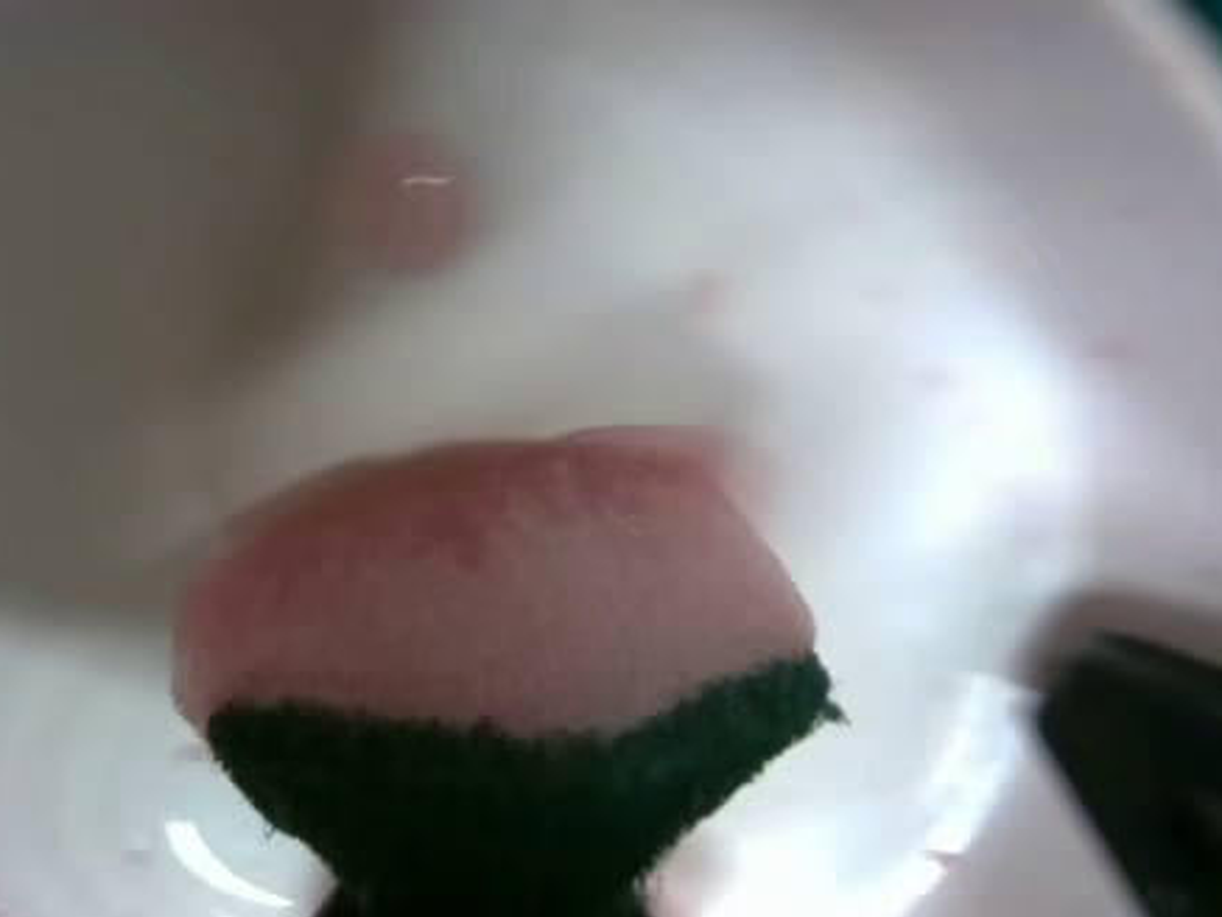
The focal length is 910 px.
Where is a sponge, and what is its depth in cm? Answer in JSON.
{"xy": [499, 672], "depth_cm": 6.8}
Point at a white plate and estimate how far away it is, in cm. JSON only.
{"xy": [885, 233], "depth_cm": 7.1}
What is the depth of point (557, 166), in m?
0.067
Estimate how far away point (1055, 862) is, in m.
0.107
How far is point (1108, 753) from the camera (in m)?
0.094
